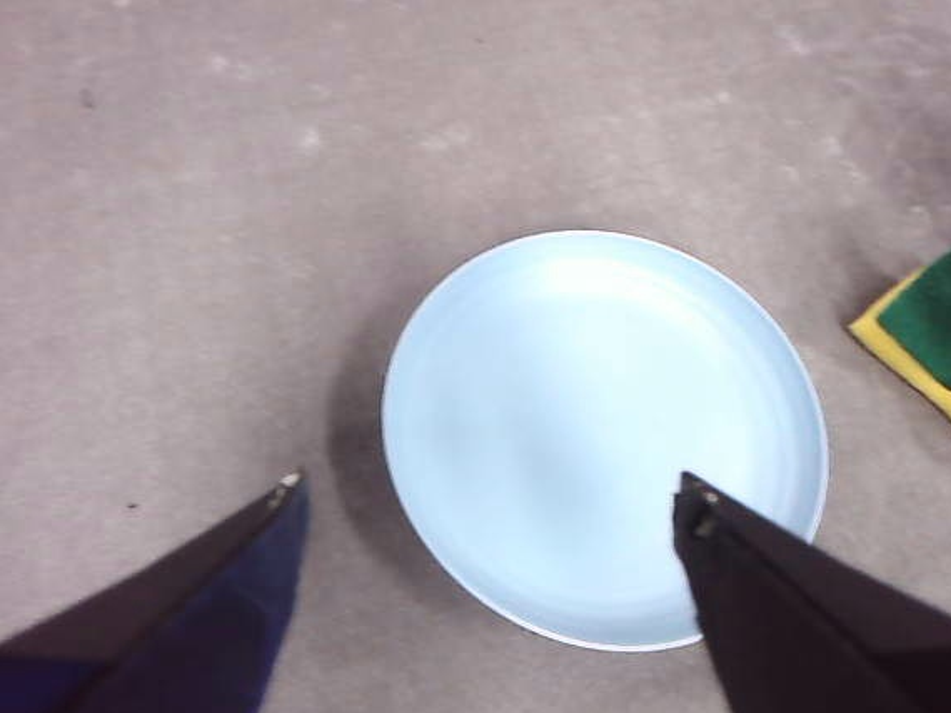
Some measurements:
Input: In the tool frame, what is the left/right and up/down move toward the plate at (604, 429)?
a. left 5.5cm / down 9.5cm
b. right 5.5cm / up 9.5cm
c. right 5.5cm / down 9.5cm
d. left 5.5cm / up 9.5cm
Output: c. right 5.5cm / down 9.5cm
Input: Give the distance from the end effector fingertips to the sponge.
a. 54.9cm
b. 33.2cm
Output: b. 33.2cm
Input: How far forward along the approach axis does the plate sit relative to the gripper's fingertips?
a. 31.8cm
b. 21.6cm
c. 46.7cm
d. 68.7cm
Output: b. 21.6cm
